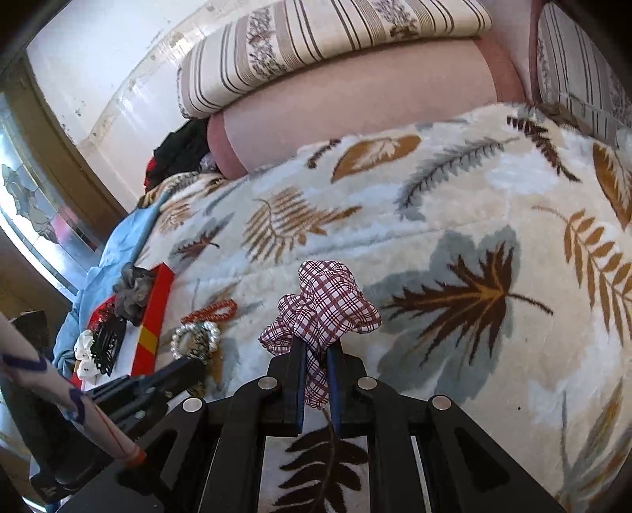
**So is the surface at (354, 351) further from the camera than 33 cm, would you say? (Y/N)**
N

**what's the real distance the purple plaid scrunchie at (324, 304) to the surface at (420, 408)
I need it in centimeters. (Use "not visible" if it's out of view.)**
7.0

